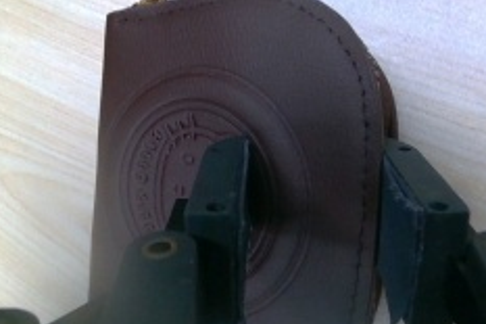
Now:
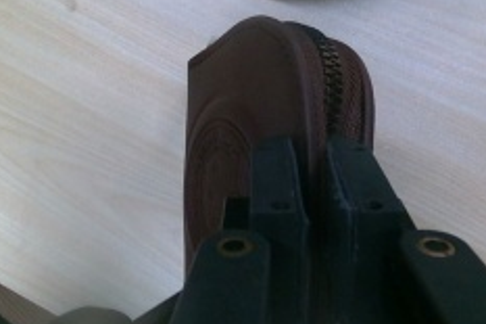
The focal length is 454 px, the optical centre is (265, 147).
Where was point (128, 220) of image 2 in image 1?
hidden
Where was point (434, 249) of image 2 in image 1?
on the gripper
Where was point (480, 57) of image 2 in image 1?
out of view
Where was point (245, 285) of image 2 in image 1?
on the gripper
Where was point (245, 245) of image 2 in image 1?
on the gripper
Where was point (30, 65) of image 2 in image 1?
out of view
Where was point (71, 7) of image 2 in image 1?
out of view
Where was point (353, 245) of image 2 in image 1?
on the gripper
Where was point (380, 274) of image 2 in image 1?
on the gripper
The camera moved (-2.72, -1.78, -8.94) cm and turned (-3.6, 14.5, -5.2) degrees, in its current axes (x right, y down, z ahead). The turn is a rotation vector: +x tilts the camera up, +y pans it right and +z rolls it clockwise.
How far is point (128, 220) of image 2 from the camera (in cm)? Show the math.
Match in image 1: hidden, so can't triangulate
Depth ≈ 23.4 cm
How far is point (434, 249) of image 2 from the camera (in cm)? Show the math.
Match in image 1: it moves with the camera, so can't triangulate
Depth ≈ 7.3 cm
